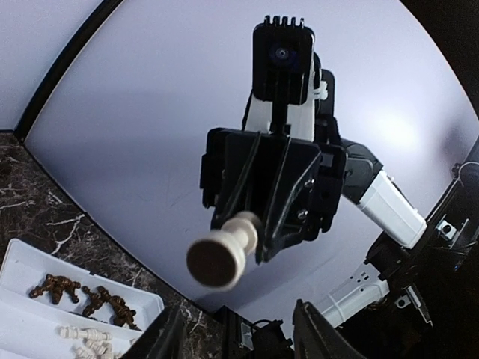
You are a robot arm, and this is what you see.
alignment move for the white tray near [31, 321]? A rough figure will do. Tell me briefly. 26 centimetres left and 17 centimetres down in the gripper frame.
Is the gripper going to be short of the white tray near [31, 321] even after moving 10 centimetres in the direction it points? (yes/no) No.
